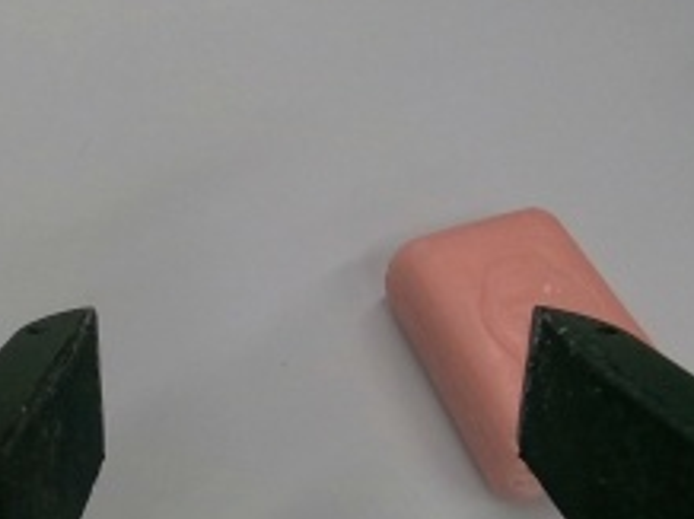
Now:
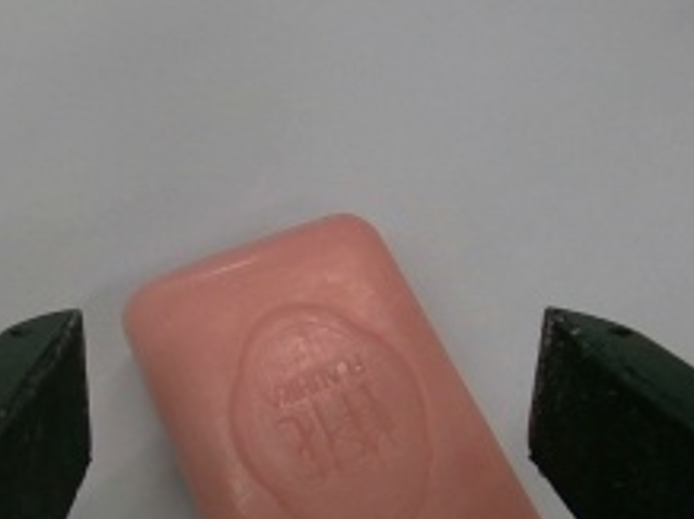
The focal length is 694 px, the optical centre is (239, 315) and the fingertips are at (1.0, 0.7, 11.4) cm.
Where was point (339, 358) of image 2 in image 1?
[545, 284]
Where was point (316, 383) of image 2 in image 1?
[533, 297]
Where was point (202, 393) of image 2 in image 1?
[461, 299]
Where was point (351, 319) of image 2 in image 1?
[550, 264]
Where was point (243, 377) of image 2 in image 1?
[486, 291]
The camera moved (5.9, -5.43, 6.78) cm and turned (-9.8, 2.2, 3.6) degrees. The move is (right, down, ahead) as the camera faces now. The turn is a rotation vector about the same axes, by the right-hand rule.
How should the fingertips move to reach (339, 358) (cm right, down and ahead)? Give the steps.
Same point in image 1: (545, 284)
Lens distortion: small
Without the rotation = (545, 284) rotated by (9.8, -2.2, -3.6) degrees = (514, 146)
Disparity in y = 146 − 358 = -212 px
Pixels from centre = 146 − 315 = -169 px
Depth = (focal length × move down − pixels from centre × move ahead) / disparity = (694 × (-5.43) − (-169) × 6.78) / (-212) = (-3768.42 − (-1145.82)) / (-212) = -2622.6 / (-212) = 12.4 cm
Right of the camera = (x − centre x) × depth / focal length = (339 − 239) × 12.4 / 694 = 1.8 cm
Down from the camera = (y − centre y) × depth / focal length = (358 − 315) × 12.4 / 694 = 0.8 cm
From the fingertips = (right, down, depth) − fingertips = (1.8, 0.8, 12.4) − (1.0, 0.7, 11.4) = (0.8, 0.1, 1.0) cm
Is that point where the fingertips would close? maybe
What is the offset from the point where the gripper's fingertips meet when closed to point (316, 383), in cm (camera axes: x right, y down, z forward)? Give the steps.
Same point in image 1: (533, 297)
Lens distortion: small
Without the rotation = (533, 297) rotated by (9.8, -2.2, -3.6) degrees = (502, 160)
Disparity in y = 160 − 383 = -223 px
Pixels from centre = 160 − 315 = -155 px
Depth = (focal length × move down − pixels from centre × move ahead) / disparity = (694 × (-5.43) − (-155) × 6.78) / (-223) = (-3768.42 − (-1050.9)) / (-223) = -2717.52 / (-223) = 12.2 cm
Right of the camera = (x − centre x) × depth / focal length = (316 − 239) × 12.2 / 694 = 1.4 cm
Down from the camera = (y − centre y) × depth / focal length = (383 − 315) × 12.2 / 694 = 1.2 cm
From the fingertips = (right, down, depth) − fingertips = (1.4, 1.2, 12.2) − (1.0, 0.7, 11.4) = (0.4, 0.5, 0.8) cm
Is that point where the fingertips would close? maybe
